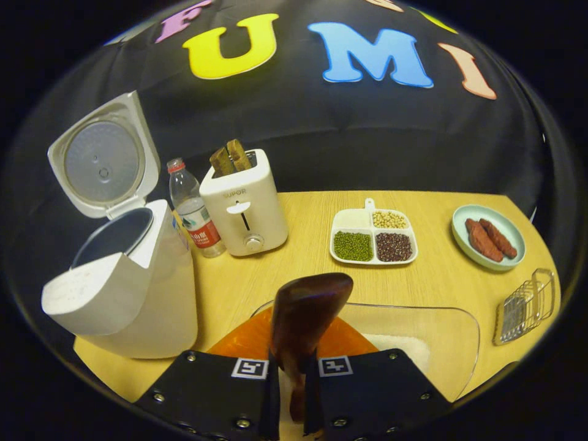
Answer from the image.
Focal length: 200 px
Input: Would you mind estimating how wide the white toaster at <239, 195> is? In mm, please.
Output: 112 mm
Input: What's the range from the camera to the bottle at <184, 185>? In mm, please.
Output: 288 mm
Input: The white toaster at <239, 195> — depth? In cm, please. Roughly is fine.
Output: 28 cm
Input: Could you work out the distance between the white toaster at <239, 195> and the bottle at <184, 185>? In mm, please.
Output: 104 mm
